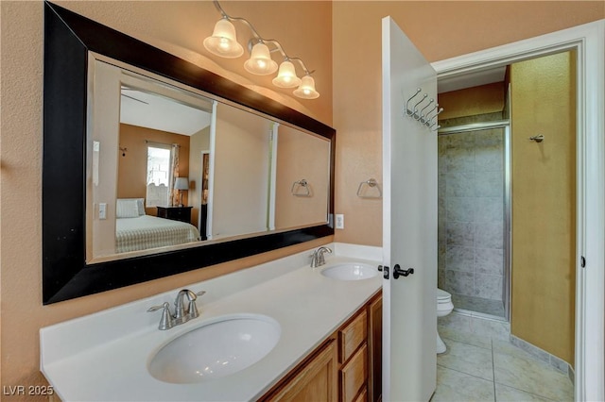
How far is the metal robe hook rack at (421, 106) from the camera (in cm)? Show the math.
Edge pixels: (403, 107), (439, 126)
Real size ~ 22.9 cm
Size in pixels = sqrt((439 - 403)**2 + (126 - 107)**2) = 41 px
Focal length ~ 260 px
Depth = focal length * real size / size in pixels = 260 * 22.9 / 41 = 145.2 cm
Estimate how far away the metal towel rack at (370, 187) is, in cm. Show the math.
Edge pixels: (356, 192), (381, 192)
Real size ~ 19.2 cm
Size in pixels = 381 - 356 = 25 px
Depth = focal length * real size / size in pixels = 260 * 19.2 / 25 = 199.7 cm
